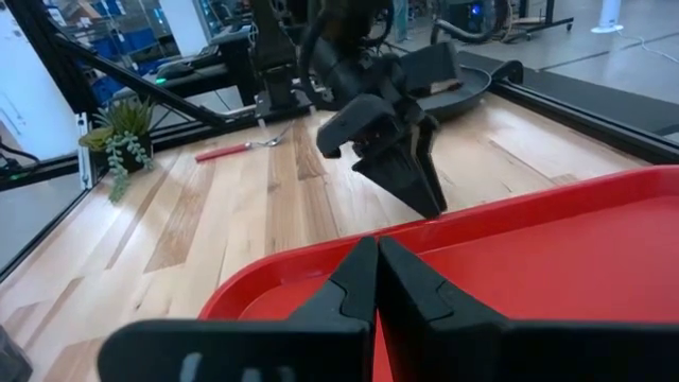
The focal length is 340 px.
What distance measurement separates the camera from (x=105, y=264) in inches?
15.39

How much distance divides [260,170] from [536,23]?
18.319 feet

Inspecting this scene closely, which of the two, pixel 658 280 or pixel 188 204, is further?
pixel 188 204

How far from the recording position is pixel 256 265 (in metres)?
0.29

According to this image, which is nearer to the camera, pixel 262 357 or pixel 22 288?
pixel 262 357

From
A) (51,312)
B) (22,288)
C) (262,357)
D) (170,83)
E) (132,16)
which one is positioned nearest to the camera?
(262,357)

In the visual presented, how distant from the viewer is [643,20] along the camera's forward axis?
166.05 inches

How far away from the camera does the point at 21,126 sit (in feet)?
10.27

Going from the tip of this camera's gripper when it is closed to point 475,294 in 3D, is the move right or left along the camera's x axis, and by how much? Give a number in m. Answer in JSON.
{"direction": "right", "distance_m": 0.088}

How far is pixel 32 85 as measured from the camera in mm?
3123

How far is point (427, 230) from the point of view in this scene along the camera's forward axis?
0.30 metres

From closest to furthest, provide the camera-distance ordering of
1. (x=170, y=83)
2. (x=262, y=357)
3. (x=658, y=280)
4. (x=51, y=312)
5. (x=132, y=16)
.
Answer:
1. (x=262, y=357)
2. (x=658, y=280)
3. (x=51, y=312)
4. (x=170, y=83)
5. (x=132, y=16)

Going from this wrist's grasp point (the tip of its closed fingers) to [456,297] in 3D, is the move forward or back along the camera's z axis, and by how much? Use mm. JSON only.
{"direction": "back", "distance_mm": 43}

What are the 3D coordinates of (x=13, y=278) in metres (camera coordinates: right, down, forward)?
(-0.391, 0.099, 0.402)

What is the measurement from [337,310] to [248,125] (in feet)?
2.28

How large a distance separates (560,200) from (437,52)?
0.555 ft

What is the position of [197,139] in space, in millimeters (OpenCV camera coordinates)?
(-303, -113, 706)

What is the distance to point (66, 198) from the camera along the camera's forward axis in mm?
582

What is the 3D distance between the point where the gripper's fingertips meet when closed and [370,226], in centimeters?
24.6

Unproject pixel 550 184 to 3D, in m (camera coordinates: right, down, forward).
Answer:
(0.213, -0.011, 0.355)

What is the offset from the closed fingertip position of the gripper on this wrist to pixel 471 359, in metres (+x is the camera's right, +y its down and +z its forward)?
(0.006, 0.003, -0.065)

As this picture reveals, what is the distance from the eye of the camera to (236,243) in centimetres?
37.6

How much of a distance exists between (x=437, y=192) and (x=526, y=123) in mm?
249

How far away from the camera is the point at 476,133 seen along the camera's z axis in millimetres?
488

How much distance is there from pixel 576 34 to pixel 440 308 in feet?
18.29

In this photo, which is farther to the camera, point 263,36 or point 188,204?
point 263,36

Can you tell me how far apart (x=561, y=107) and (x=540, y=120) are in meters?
0.03
